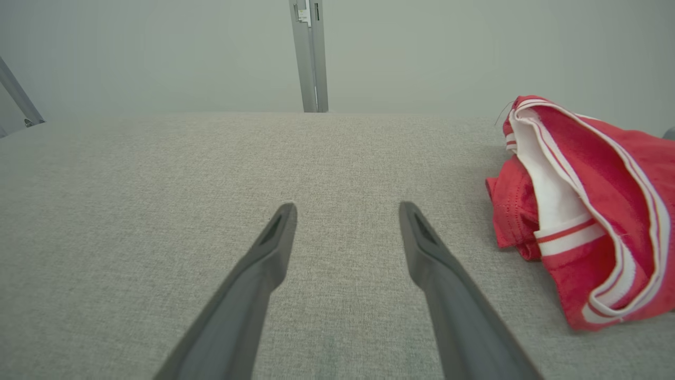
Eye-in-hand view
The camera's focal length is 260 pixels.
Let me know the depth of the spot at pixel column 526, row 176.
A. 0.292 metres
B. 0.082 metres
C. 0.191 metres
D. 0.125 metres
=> C
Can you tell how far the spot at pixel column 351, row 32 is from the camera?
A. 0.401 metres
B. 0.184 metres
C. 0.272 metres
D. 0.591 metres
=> D
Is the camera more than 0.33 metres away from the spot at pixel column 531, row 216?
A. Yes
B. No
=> B
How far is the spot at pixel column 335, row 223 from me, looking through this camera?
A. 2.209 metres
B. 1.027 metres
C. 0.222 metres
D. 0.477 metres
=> C
